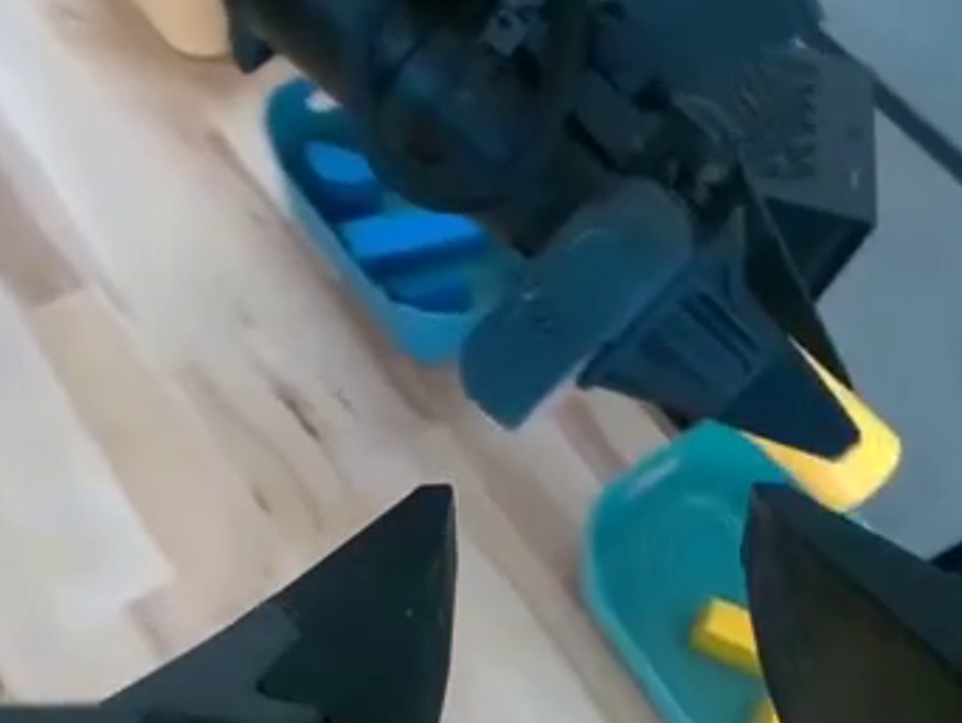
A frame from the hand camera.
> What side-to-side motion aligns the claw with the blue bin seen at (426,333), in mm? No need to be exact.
left 52 mm
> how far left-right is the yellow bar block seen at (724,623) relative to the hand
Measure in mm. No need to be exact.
right 76 mm
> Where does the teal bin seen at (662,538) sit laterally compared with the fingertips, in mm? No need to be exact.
right 55 mm
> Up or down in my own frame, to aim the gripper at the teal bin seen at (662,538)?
down
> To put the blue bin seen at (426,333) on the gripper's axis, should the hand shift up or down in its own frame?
down
